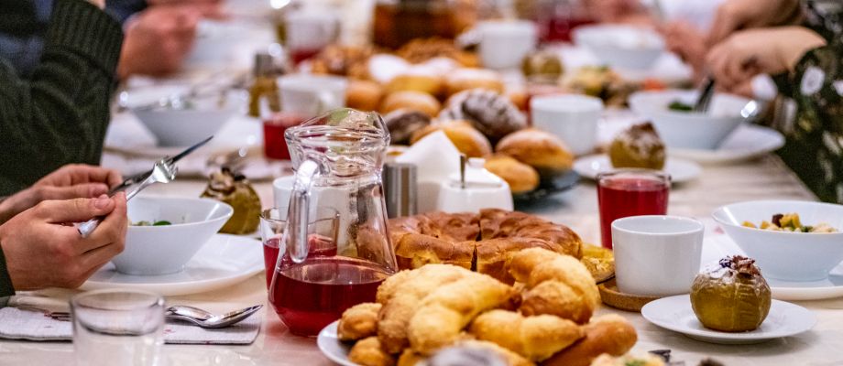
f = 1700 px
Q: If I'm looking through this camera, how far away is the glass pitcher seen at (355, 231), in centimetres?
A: 146.3 cm
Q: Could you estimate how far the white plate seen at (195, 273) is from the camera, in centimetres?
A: 163.6 cm
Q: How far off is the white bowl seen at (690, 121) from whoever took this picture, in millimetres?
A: 2321 mm
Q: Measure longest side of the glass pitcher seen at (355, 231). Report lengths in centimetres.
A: 19.5 cm
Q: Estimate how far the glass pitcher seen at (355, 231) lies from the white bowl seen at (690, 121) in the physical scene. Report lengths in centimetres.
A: 96.5 cm
